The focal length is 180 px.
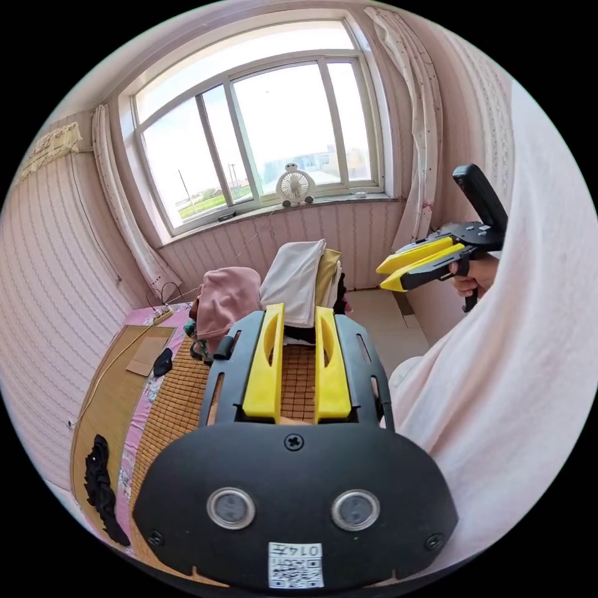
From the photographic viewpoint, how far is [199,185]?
1217mm

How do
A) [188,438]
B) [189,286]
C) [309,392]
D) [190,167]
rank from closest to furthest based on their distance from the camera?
[188,438] < [309,392] < [190,167] < [189,286]

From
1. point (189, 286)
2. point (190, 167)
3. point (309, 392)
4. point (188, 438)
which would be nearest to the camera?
point (188, 438)

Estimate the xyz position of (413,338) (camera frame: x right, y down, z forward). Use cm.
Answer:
(92.0, 27.7, 125.5)

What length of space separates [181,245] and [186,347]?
1.164 m

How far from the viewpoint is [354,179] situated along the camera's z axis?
3.785ft

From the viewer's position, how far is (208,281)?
65.1cm

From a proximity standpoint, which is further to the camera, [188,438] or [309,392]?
[309,392]

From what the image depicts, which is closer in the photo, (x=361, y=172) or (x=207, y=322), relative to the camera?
(x=207, y=322)

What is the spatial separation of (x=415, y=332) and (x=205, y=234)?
2.020 m

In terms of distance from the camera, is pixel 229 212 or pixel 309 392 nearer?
pixel 309 392

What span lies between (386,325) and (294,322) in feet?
3.664

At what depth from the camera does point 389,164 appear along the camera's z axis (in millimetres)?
922

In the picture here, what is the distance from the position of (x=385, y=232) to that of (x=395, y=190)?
363 millimetres

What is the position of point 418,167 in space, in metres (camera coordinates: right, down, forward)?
(0.741, -0.873, 0.756)

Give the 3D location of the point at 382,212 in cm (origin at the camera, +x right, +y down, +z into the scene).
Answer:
(62.7, -71.1, 116.6)

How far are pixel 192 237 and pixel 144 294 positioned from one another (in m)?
0.891

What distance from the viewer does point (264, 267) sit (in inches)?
63.12

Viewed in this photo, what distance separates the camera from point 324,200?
1.137m

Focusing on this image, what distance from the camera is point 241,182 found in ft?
4.027

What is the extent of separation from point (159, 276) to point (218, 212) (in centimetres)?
91.9

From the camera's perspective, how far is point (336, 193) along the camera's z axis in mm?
1196
